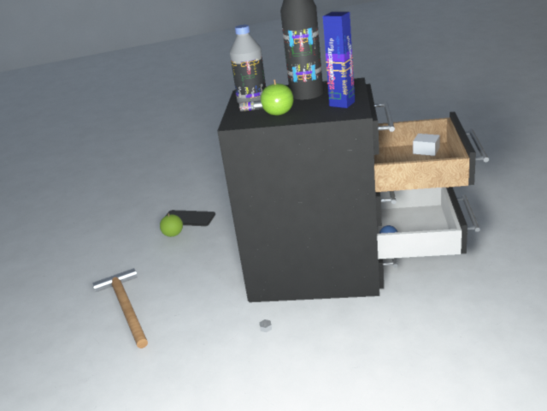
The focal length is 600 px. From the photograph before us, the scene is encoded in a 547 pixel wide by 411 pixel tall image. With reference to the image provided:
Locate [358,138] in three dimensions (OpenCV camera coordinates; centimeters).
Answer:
(17.0, -13.4, 120.4)

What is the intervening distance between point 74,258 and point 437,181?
1.026 meters

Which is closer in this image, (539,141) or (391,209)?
(391,209)

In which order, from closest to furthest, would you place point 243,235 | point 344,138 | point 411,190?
point 344,138 → point 243,235 → point 411,190

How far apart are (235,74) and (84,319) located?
0.687m

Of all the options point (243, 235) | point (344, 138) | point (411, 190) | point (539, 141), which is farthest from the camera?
point (539, 141)

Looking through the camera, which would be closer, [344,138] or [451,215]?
[344,138]

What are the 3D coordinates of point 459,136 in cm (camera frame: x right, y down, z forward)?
(40.5, -15.0, 131.4)

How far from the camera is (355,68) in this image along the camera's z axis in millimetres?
2874

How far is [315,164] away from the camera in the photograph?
4.067 ft

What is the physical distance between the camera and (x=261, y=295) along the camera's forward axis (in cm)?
142.1

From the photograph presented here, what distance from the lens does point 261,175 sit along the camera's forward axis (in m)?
1.262

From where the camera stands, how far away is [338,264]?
1360 mm

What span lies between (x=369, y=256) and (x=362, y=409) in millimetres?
350

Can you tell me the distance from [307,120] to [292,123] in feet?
0.103

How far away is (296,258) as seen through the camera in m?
1.360

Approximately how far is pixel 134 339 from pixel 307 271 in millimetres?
415

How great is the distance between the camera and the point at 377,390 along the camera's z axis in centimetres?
115.4

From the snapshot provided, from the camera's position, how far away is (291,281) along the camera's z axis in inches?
54.86

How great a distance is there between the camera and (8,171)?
7.545 feet

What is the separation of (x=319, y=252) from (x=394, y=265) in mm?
196

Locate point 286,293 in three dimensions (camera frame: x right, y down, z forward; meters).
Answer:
(0.031, 0.205, 1.412)

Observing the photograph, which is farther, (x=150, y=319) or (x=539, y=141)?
(x=539, y=141)
